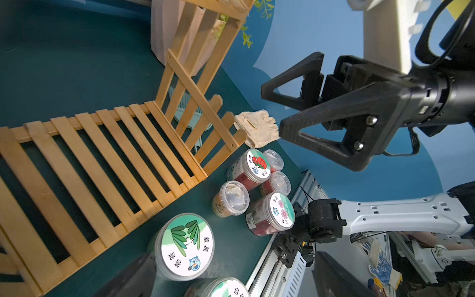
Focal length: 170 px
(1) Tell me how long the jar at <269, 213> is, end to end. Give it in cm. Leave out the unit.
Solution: 11.5
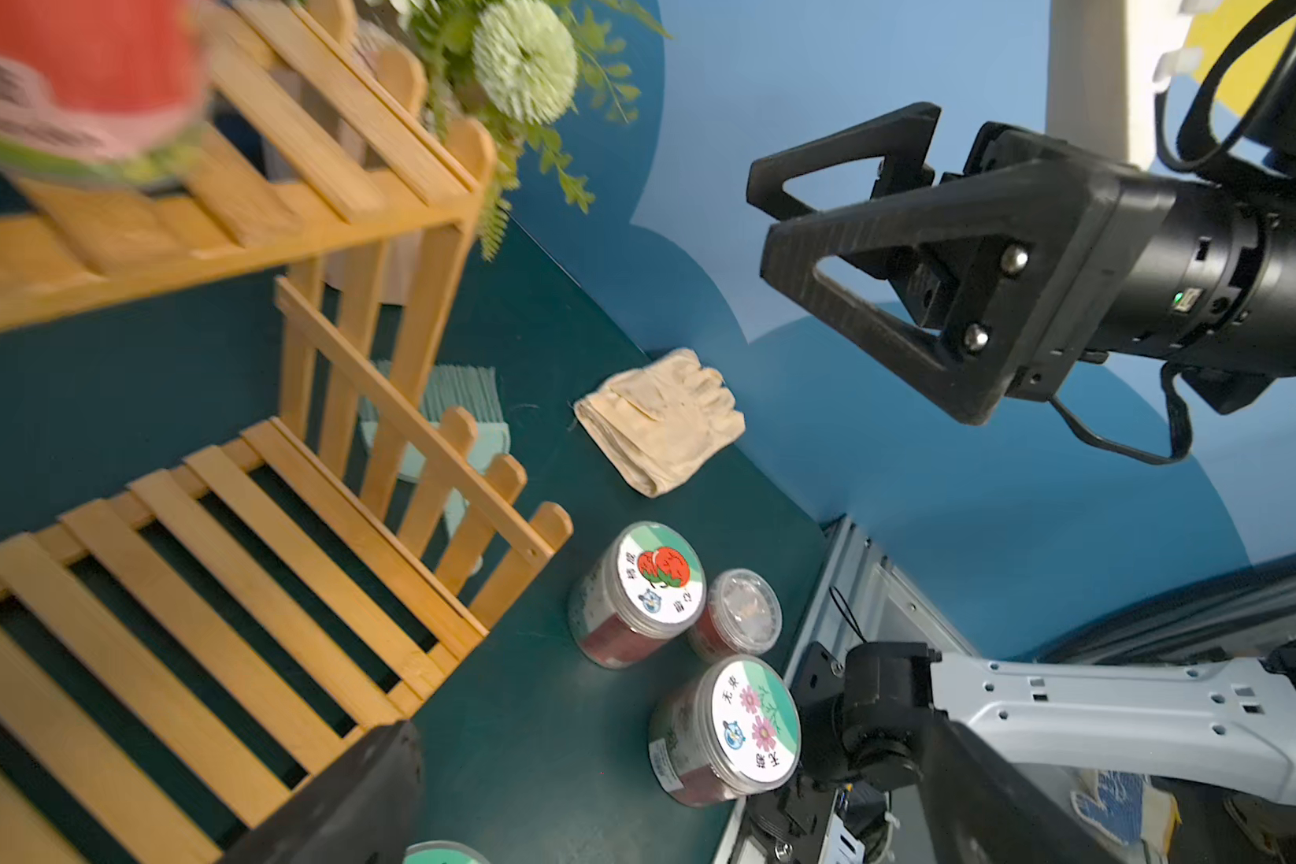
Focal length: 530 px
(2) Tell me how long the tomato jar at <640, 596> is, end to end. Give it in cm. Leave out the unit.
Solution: 11.1
